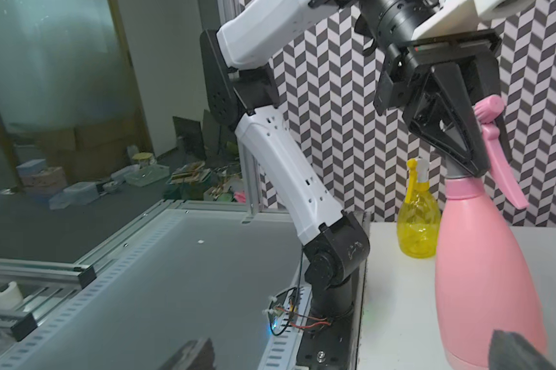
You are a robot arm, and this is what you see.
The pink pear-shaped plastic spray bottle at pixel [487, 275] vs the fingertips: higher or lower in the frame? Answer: higher
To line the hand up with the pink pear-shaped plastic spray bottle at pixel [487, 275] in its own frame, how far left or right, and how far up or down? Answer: 12.0 centimetres right and 9.2 centimetres down
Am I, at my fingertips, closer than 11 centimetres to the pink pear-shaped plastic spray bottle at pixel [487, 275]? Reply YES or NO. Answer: NO
